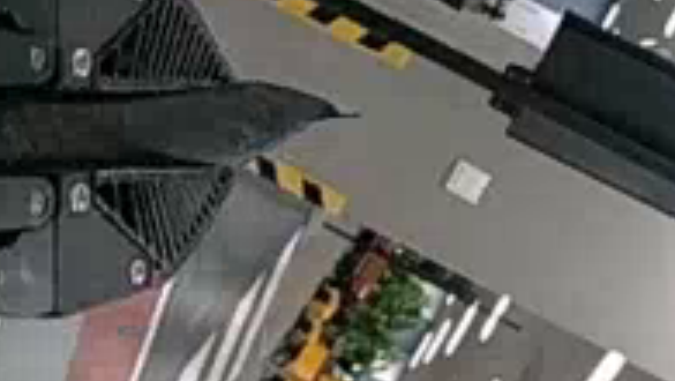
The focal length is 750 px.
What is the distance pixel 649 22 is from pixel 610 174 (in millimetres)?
7926

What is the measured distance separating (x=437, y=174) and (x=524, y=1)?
997.9 centimetres

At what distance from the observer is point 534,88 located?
5.319 feet

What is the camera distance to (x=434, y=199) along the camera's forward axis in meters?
2.540

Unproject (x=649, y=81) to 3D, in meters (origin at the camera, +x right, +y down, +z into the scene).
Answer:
(0.699, -0.243, 1.585)

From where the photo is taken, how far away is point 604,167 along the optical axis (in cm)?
165.8

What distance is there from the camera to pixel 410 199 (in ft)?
8.435

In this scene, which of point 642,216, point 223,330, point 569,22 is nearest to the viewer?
point 569,22

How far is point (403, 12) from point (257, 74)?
20.89 inches

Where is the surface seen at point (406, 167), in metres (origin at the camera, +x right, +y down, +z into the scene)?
(0.240, -0.078, 2.533)

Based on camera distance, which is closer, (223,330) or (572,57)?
(572,57)

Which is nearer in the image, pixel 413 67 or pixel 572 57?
pixel 572 57

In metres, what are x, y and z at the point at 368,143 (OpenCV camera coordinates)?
(0.113, -0.160, 2.544)

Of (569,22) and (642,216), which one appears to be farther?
(642,216)

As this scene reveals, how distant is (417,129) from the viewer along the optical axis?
2464 mm

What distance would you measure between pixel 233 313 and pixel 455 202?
4.038m

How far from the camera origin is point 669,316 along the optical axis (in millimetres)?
2406

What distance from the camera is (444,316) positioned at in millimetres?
10224

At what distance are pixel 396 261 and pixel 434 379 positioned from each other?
157.9cm

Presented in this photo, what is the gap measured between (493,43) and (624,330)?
3.565 ft

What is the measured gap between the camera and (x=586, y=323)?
99.29 inches

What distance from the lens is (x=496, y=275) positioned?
257.1 centimetres

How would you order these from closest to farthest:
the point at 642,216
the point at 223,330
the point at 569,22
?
1. the point at 569,22
2. the point at 642,216
3. the point at 223,330
